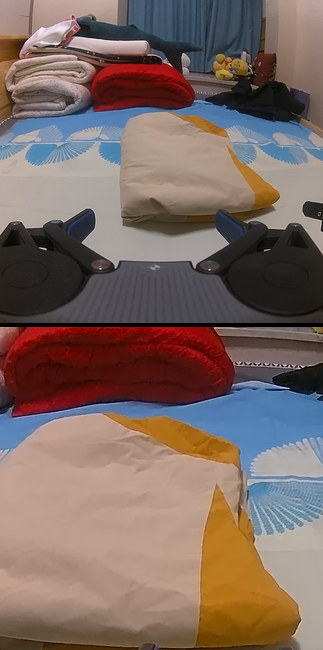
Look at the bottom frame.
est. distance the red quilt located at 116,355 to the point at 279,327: 35.0 inches
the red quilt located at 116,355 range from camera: 40.8 inches
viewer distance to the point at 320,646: 13.5 inches
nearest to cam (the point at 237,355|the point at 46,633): the point at 46,633
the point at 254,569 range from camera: 14.6 inches
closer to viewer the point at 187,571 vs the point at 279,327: the point at 187,571
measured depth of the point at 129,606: 13.0 inches
